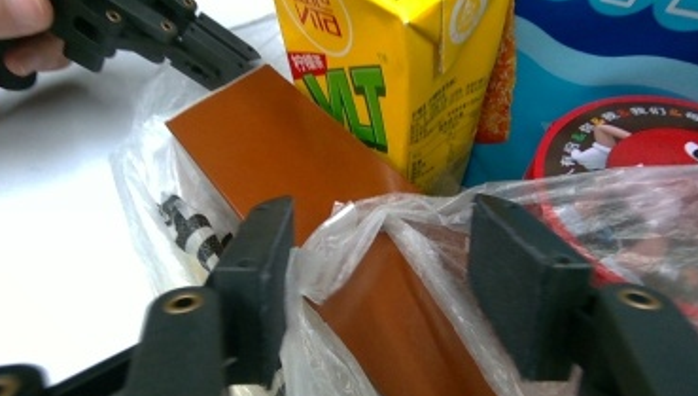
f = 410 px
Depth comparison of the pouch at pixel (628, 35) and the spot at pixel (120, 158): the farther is the spot at pixel (120, 158).
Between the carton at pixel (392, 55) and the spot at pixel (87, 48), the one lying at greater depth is the spot at pixel (87, 48).
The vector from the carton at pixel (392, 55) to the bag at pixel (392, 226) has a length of four centimetres.
